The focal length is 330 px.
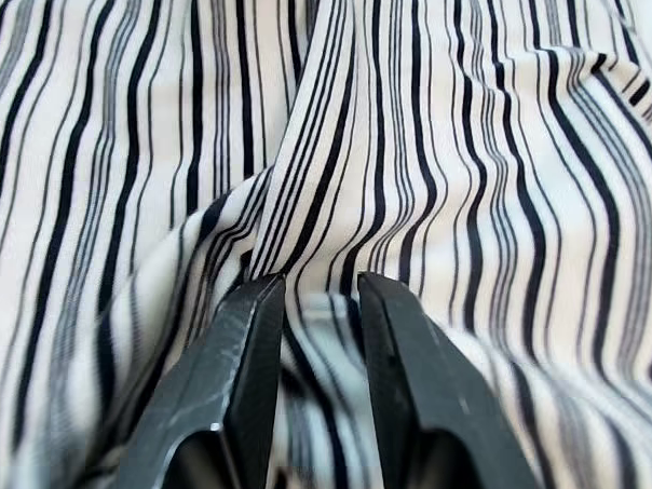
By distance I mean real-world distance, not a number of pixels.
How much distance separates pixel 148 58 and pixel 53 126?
0.134 ft

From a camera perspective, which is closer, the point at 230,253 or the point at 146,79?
the point at 230,253

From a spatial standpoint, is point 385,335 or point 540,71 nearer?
point 385,335

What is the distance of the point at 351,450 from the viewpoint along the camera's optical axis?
8.3cm

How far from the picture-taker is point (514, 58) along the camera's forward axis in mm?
141

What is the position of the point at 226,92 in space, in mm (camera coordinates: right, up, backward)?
(-38, 57, -127)

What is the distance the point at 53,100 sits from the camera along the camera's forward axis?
0.387 ft

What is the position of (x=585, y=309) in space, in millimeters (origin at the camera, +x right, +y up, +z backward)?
(87, -22, -108)

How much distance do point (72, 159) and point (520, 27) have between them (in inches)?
7.34

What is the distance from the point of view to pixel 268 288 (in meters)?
0.079

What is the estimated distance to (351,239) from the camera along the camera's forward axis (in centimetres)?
10.7

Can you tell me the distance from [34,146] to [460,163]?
0.484ft

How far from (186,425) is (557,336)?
11.2 centimetres

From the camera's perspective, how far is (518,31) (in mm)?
148

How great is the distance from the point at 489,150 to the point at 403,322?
9.0 centimetres

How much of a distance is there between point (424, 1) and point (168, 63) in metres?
0.108

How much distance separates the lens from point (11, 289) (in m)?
0.092

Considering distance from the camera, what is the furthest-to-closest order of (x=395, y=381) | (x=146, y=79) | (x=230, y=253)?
(x=146, y=79) → (x=230, y=253) → (x=395, y=381)

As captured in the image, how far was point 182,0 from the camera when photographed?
124mm

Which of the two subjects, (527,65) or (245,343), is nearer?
(245,343)

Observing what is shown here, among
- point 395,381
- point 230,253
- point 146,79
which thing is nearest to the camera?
point 395,381

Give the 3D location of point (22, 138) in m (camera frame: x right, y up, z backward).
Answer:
(-0.103, 0.036, -0.111)

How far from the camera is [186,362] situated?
0.202 feet
